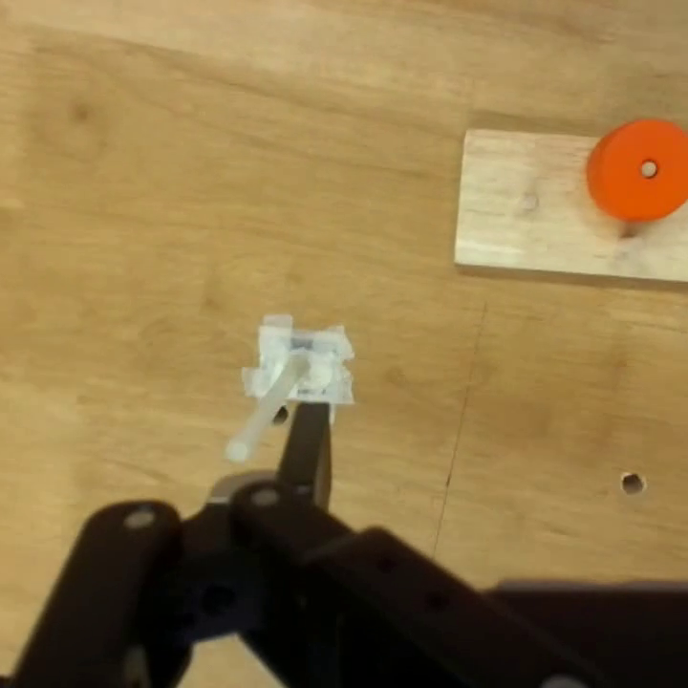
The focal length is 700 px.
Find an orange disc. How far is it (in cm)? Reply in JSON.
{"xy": [643, 165], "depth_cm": 25.5}
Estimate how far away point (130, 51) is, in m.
0.287
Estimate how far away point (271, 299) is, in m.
0.300
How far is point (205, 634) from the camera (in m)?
0.115
